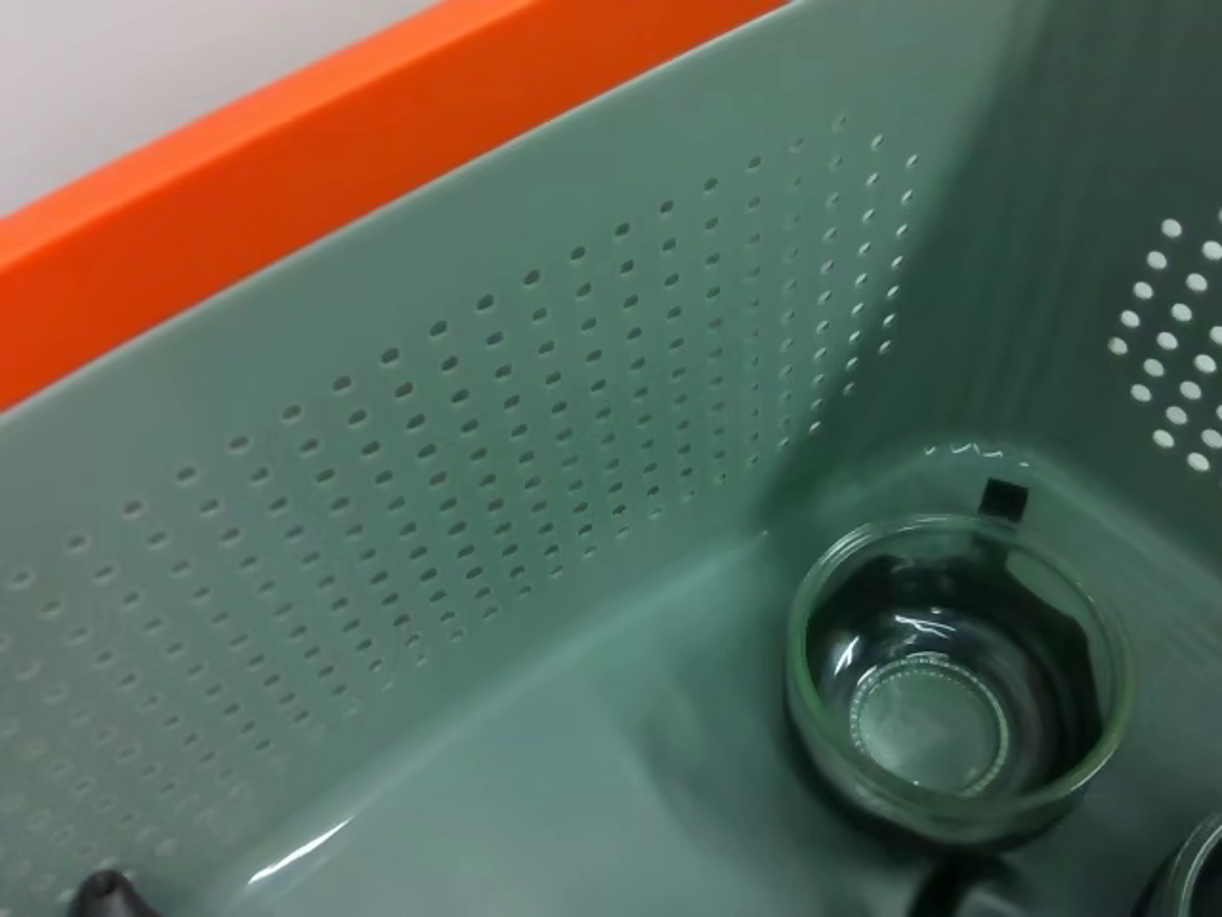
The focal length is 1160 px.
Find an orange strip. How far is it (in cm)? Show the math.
Location: (287, 172)
Endpoints: (318, 61), (391, 200)
Size in the image = √((391 − 318)² + (200 − 61)²) = 157 px
Real size ≈ 2.3 cm
Depth = focal length × real size / size in the image = 1160 × 2.3 / 157 = 17.0 cm
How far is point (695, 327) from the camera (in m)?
0.253
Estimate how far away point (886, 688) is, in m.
0.303
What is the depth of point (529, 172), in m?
0.196
